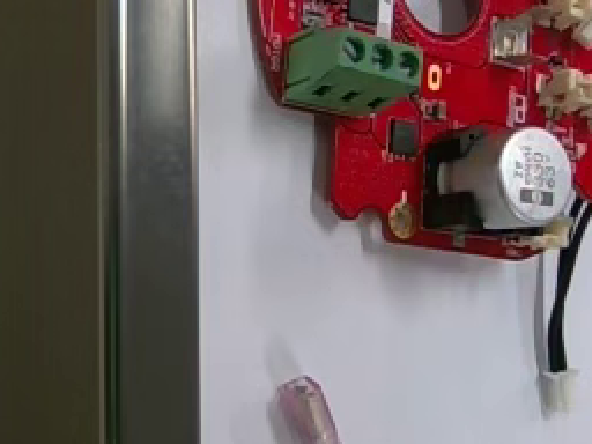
Q1. how big is the green connector @ <334, 70> lengthwise
Measure in centimetres.
A1. 2.2 cm.

Q2. I'd like the distance from the camera to the green connector @ <334, 70>. Measure in centimetres.
A2. 13.9 cm.

